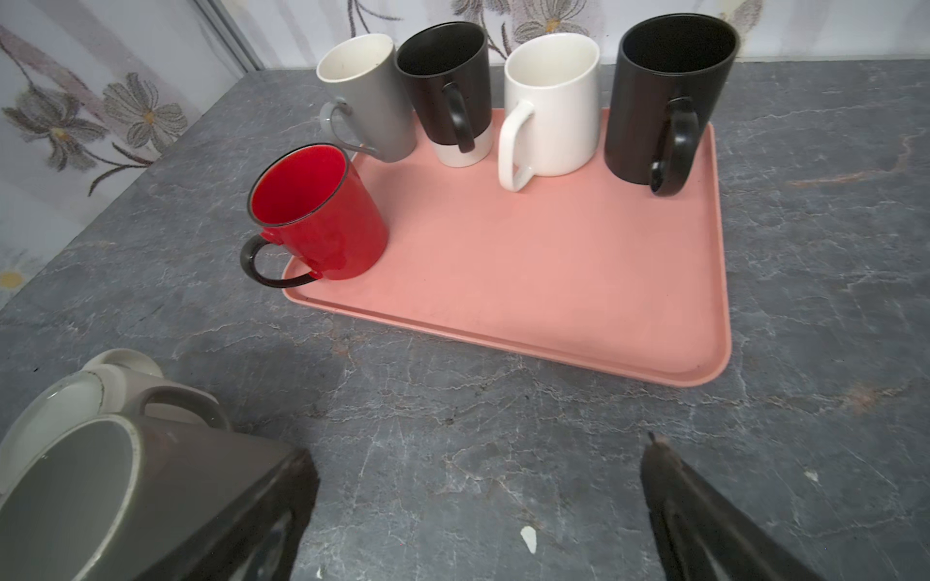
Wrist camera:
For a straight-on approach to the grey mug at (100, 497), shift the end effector 162 mm to the left and 56 mm down.
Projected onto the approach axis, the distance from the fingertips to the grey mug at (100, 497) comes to 27 mm.
